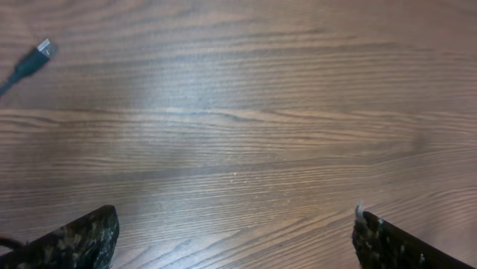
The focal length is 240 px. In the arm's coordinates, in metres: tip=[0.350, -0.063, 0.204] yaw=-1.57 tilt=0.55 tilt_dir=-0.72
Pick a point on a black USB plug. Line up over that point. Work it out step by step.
Black USB plug: at (37, 58)
Where the gripper would land: (172, 154)
Offset right in the picture ≈ -0.125 m
Offset up in the picture ≈ 0.097 m
Picture right, in the arm's axes = (cos(yaw), sin(yaw)) = (cos(-1.57), sin(-1.57)) = (0.001, -1.000)
Picture up, in the arm's axes = (-sin(yaw), cos(yaw)) = (1.000, 0.001)
Move = offset right × picture right + offset up × picture up = -0.125 × (0.001, -1.000) + 0.097 × (1.000, 0.001) = (0.097, 0.125) m
New position = tip + move = (0.350, -0.063) + (0.097, 0.125) = (0.447, 0.062) m
Length of the move = √(0.097² + 0.125²) = 0.158 m
Already lined up (within 0.02 m)? 0.158 ≥ 0.02, so no
